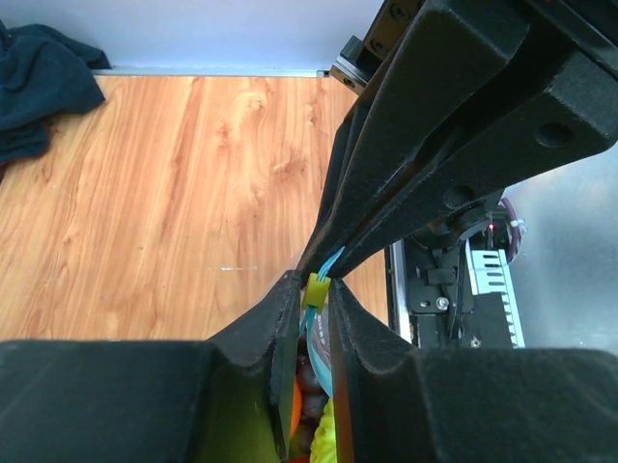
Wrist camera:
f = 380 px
In camera coordinates, the surface at [267, 115] has a depth of 515 mm.
Seen from the camera, the surface at [142, 312] lies at a depth of 404 mm.
The depth at the surface at [39, 177] is 473 mm.
The distance from the surface at [267, 115] to the surface at [39, 177] is 303 mm.
The distance of the surface at [142, 312] from the surface at [127, 163] is about 200 mm.
Measured from the camera, the surface at [146, 282] is 418 mm away.
In camera coordinates, the surface at [474, 157] has a depth of 101 mm.
Measured from the camera, the surface at [210, 145] is 495 mm away.
